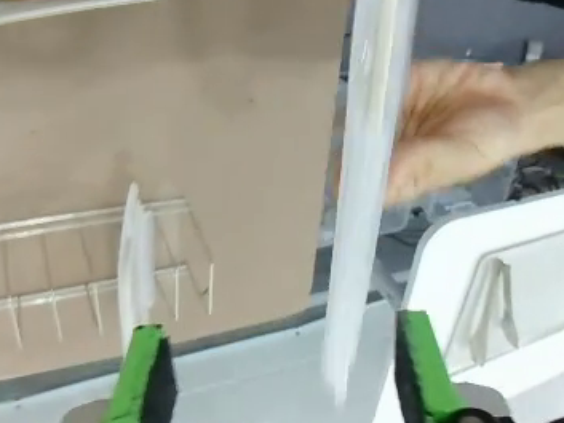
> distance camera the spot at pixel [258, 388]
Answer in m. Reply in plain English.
Judging by eye, the spot at pixel [258, 388] is 1.839 m from the camera.
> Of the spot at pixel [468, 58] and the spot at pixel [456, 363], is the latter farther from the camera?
no
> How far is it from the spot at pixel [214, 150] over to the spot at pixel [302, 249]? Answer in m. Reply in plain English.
A string stretched from the spot at pixel [214, 150] to the spot at pixel [302, 249] would measure 0.176 m.
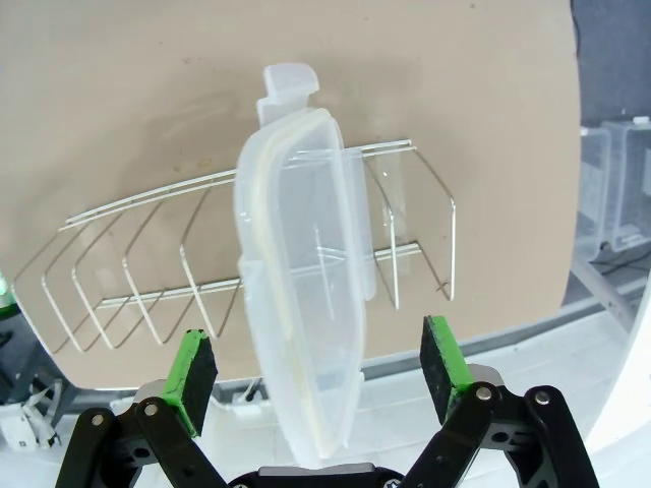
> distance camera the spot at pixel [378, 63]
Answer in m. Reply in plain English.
Judging by eye, the spot at pixel [378, 63] is 0.233 m from the camera.
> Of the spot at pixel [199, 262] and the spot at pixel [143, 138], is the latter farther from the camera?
no
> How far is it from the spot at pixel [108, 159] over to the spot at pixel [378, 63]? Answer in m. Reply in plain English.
A string stretched from the spot at pixel [108, 159] to the spot at pixel [378, 63] would measure 0.221 m.
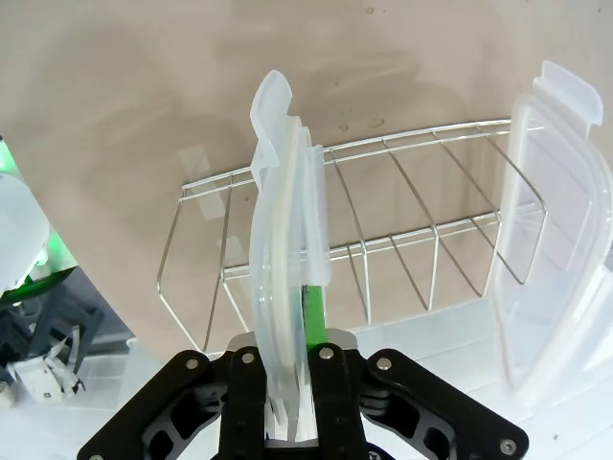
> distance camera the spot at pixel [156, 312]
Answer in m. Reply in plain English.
Judging by eye, the spot at pixel [156, 312] is 0.329 m from the camera.
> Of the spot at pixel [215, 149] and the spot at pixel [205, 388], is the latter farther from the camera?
no
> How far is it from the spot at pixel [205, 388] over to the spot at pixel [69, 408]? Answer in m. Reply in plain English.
A string stretched from the spot at pixel [205, 388] to the spot at pixel [69, 408] would measure 2.336 m.
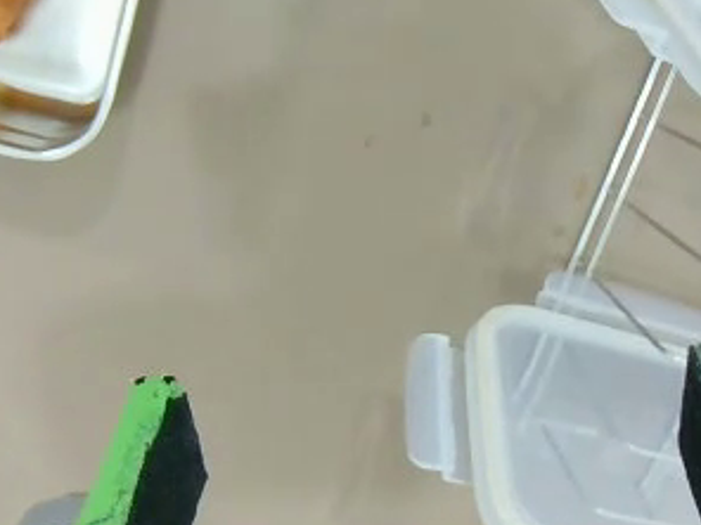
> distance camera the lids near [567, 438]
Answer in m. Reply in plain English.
Judging by eye, the lids near [567, 438] are 0.322 m from the camera.
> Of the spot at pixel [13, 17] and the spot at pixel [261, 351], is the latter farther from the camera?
yes
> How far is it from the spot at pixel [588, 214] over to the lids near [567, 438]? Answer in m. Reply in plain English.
A string stretched from the spot at pixel [588, 214] to the lids near [567, 438] would measure 0.110 m.
